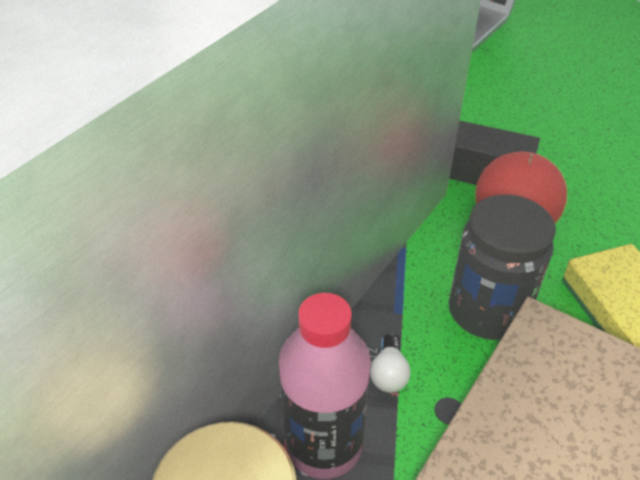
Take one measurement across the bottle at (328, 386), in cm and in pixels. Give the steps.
True size ≈ 5.3 cm
Opposite edges: (281, 386), (367, 386)
Apparent size = 367 - 281 = 86 px
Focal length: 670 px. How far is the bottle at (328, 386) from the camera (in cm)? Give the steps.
Distance = focal length * true size / apparent size = 670 * 5.3 / 86 = 41.3 cm
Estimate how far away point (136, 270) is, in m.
0.304
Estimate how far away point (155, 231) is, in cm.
30.4
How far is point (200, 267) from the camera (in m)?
0.349
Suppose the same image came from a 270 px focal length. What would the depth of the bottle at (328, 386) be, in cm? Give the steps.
Distance = focal length * true size / apparent size = 270 * 5.3 / 86 = 16.6 cm
